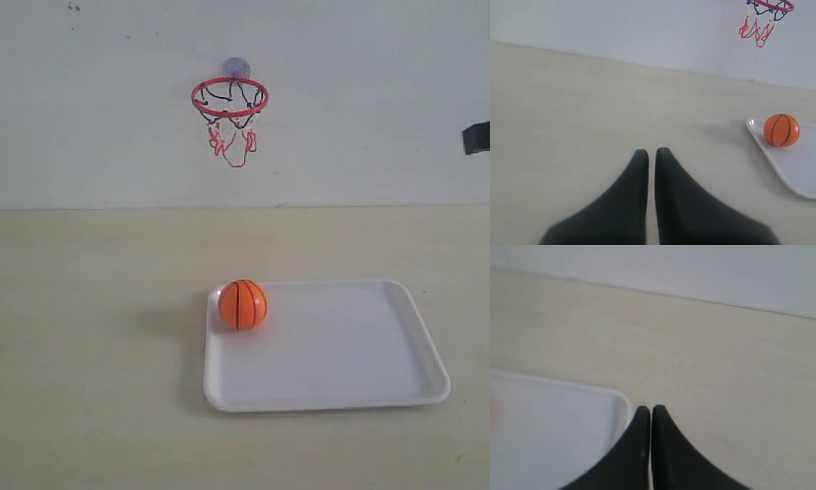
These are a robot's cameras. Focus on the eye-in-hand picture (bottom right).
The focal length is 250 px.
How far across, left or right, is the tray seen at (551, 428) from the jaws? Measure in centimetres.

13.1 centimetres to the left

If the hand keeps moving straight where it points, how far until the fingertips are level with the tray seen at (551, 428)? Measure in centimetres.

about 18.2 centimetres

